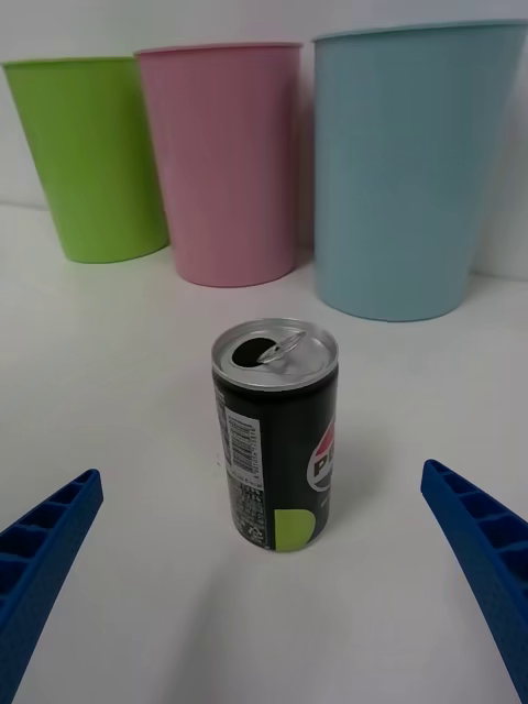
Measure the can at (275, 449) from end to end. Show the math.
Actual span ≈ 11.1 cm
Edges: (275, 319), (275, 551)
Apparent span = 551 − 319 = 232 px
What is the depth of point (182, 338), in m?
0.388
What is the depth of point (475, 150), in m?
0.321
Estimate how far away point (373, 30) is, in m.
0.284
